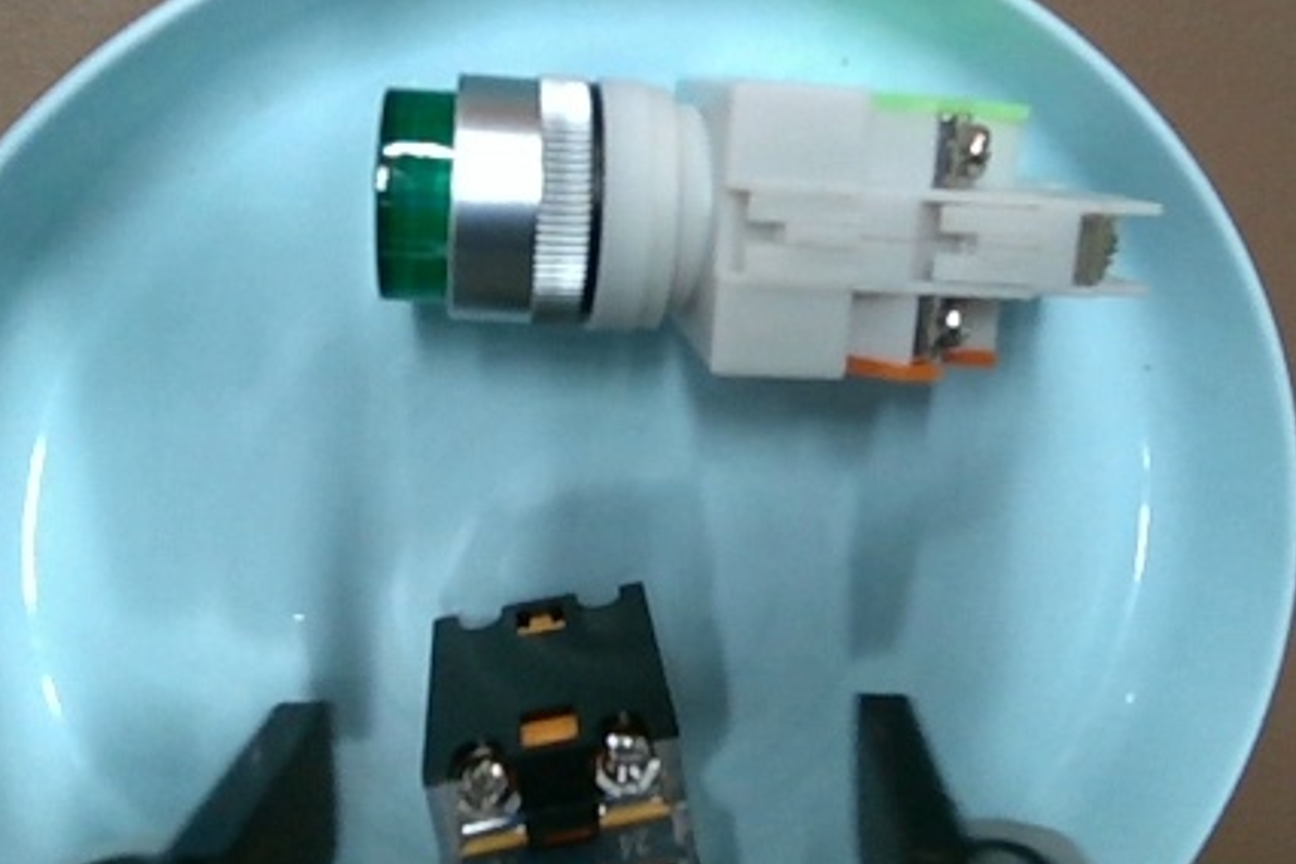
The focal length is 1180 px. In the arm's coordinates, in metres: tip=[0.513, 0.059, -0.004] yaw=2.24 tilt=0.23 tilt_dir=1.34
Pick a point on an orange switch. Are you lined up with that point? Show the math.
Orange switch: pixel (567, 807)
Going straight down, the gripper lands at: (599, 747)
Error right in the picture ~ -0.005 m
Error up in the picture ~ 0.014 m, after correcting for the viewing angle (in raw pixels, the point is below the landing spot)
Picture right, in the arm's axes = (cos(yaw), sin(yaw)) = (cos(2.24), sin(2.24)) = (-0.620, 0.784)
Picture up, in the arm's axes = (-sin(yaw), cos(yaw)) = (-0.784, -0.620)
Move = error right * picture right + error up * picture up = -0.005 * (-0.620, 0.784) + 0.014 * (-0.784, -0.620) = (-0.008, -0.013) m
Goal = tip + move = (0.513, 0.059) + (-0.008, -0.013) = (0.505, 0.046) m
Distance to move = sqrt((-0.008)**2 + (-0.013)**2) = 0.015 m
Lined up (within 0.02 m)? 0.015 < 0.02, so yes
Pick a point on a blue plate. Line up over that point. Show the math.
Blue plate: pixel (53, 470)
Going straight down, the gripper lands at: (599, 747)
Error right in the picture ~ -0.065 m
Error up in the picture ~ 0.047 m
Picture right, in the arm's axes = (cos(yaw), sin(yaw)) = (cos(2.24), sin(2.24)) = (-0.620, 0.784)
Picture up, in the arm's axes = (-sin(yaw), cos(yaw)) = (-0.784, -0.620)
Move = error right * picture right + error up * picture up = -0.065 * (-0.620, 0.784) + 0.047 * (-0.784, -0.620) = (0.003, -0.080) m
Goal = tip + move = (0.513, 0.059) + (0.003, -0.080) = (0.516, -0.021) m
Distance to move = sqrt(0.003**2 + (-0.080)**2) = 0.080 m
Lined up before moving (within 0.02 m)? 0.080 >= 0.02, so no
